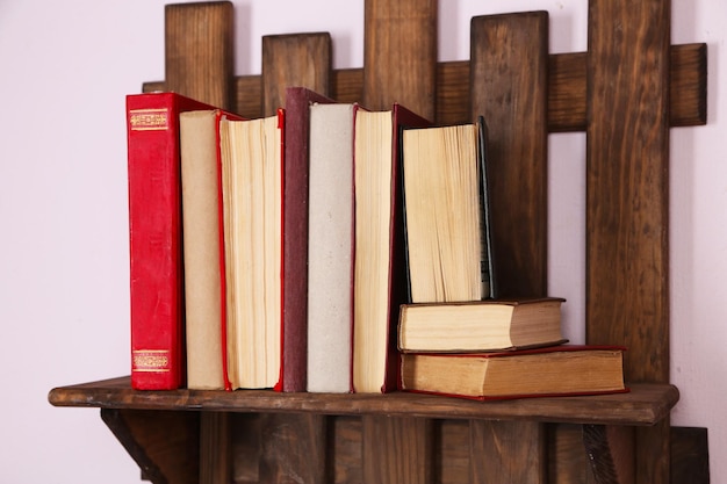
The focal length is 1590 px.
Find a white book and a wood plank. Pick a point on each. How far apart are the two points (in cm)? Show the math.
White book: at (330, 247), depth ≈ 112.4 cm
Wood plank: at (383, 404), depth ≈ 109.0 cm
Gap in the image plane ≈ 11.4 cm
Depth gap = 112.4 − 109.0 = 3.4 cm
Total distance = √(gap in the image plane² + depth gap²) = √(11.4² + 3.4²) = 11.9 cm
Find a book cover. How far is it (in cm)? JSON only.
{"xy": [296, 237], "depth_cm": 112.7}
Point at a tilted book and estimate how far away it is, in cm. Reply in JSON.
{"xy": [157, 239], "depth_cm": 114.9}
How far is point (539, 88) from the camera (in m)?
1.22
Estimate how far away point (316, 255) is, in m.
1.13
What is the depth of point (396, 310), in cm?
112.7
